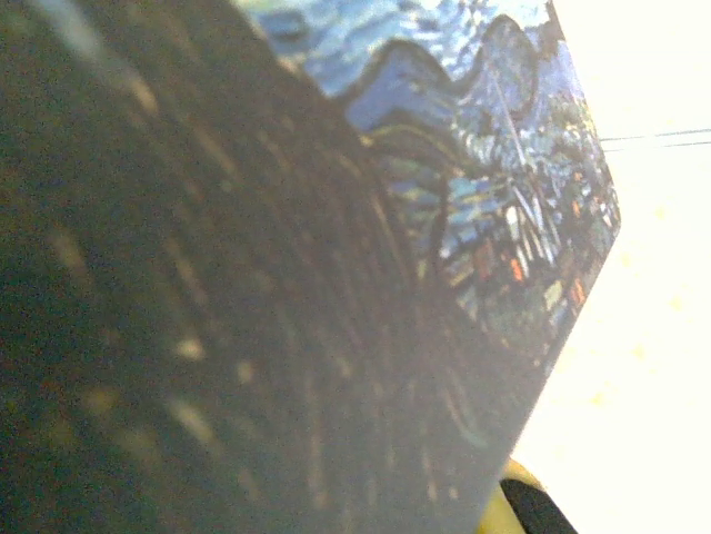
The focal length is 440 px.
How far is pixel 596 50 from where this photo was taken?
1.812ft

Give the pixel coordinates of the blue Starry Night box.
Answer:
[467, 167]

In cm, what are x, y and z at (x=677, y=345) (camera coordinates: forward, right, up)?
(62.7, 47.4, -11.2)

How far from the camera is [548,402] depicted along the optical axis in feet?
2.10

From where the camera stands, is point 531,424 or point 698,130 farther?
point 698,130

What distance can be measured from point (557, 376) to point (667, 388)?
0.477ft

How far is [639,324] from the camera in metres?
0.65

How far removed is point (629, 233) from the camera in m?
0.69

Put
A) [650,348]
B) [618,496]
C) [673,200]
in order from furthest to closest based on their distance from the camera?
[673,200] > [650,348] > [618,496]

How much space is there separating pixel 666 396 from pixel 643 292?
0.499 feet

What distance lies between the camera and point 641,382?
623 mm

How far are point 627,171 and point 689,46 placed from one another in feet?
0.69

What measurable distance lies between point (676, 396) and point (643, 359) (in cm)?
6.0

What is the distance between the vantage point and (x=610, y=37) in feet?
1.74

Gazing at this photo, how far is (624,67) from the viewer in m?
0.58

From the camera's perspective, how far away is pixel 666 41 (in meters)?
0.53

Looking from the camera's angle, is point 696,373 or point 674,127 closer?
point 696,373

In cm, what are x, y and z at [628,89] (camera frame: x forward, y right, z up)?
(61.4, 39.5, 25.3)
